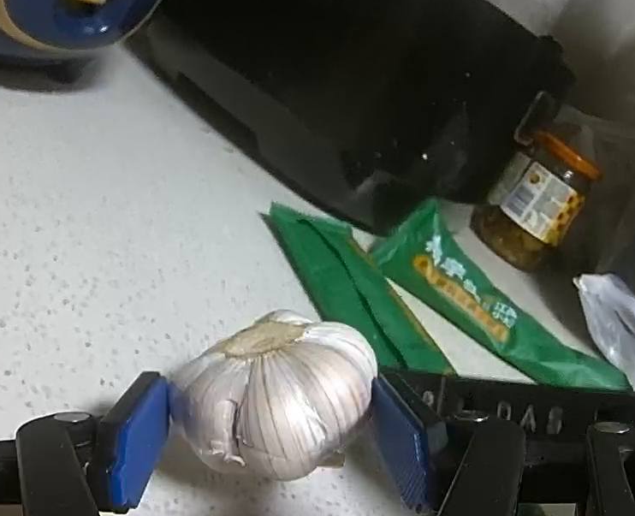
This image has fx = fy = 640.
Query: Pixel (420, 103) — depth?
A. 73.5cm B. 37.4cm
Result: B. 37.4cm
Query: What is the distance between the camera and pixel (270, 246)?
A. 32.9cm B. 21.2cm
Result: A. 32.9cm
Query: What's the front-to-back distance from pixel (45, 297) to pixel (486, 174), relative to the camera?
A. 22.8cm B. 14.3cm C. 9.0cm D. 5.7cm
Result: A. 22.8cm
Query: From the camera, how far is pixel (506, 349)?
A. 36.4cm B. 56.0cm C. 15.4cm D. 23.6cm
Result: A. 36.4cm
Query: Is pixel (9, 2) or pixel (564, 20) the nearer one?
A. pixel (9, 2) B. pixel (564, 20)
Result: A. pixel (9, 2)
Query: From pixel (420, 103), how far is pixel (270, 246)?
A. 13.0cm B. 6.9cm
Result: A. 13.0cm
